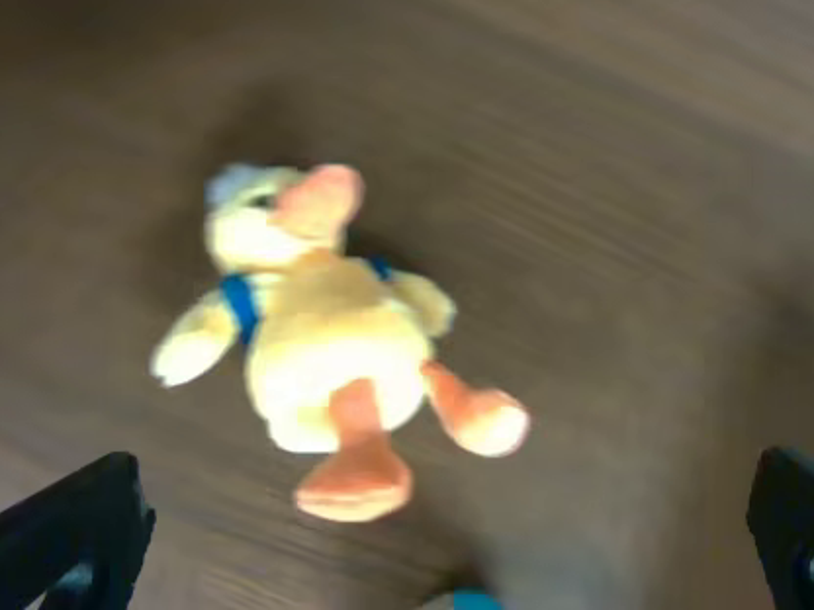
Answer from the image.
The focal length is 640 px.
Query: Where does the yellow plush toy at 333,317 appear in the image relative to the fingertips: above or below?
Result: In the image, the yellow plush toy at 333,317 is above the fingertips.
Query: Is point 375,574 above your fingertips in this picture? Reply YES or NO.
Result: NO.
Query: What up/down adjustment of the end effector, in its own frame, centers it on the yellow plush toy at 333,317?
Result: The up/down offset of the yellow plush toy at 333,317 from the tool axis, in the tool frame, is 0.039 meters down.
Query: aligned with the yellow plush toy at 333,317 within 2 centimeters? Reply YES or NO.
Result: NO
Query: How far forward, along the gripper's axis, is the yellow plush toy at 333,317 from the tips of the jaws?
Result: The fingertips would draw even with the yellow plush toy at 333,317 after a forward move of 0.112 meters.
